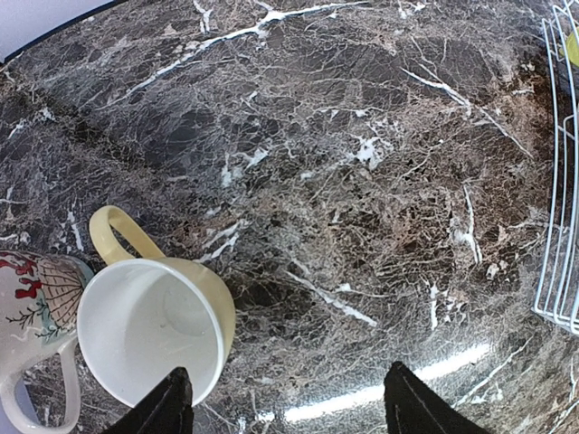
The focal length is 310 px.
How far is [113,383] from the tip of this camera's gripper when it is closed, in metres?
0.104

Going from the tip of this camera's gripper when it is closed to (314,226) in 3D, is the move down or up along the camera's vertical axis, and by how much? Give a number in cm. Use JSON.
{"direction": "up", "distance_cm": 4.8}

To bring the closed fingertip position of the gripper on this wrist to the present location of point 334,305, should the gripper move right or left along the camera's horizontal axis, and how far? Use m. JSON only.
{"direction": "right", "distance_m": 0.038}

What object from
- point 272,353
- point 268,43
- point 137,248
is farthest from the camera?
point 268,43

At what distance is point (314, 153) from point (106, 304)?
0.610 ft

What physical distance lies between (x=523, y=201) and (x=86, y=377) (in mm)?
455

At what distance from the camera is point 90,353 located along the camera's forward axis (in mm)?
132

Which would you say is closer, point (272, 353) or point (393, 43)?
point (272, 353)

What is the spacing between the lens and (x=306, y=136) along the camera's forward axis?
0.246 m

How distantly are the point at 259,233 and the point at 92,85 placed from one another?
8.81 inches

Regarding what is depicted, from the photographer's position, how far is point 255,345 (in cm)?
23.1

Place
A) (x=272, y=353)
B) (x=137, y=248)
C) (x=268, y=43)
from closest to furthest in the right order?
(x=137, y=248) → (x=272, y=353) → (x=268, y=43)

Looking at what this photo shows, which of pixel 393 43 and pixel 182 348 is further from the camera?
pixel 393 43

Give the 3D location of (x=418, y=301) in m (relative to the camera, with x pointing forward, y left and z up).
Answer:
(0.235, -0.113, -0.069)

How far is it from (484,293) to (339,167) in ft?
0.577

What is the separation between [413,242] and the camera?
239 mm

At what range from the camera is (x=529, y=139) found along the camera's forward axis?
25.0 centimetres

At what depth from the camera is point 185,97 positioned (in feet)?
0.816

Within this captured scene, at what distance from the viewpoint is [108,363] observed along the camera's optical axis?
13.9 centimetres

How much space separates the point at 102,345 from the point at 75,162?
0.603 feet

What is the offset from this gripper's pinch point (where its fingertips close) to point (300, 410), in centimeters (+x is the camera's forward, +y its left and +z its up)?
(13.3, -1.3, -10.6)

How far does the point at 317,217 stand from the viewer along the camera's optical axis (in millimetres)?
240

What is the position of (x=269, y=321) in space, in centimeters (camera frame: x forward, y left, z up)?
(23.3, 1.0, -8.0)

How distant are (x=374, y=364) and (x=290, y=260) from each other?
0.112 metres

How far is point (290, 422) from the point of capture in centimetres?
22.4

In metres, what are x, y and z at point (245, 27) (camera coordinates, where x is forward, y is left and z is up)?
(0.256, 0.035, 0.181)

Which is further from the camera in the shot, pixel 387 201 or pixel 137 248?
pixel 387 201
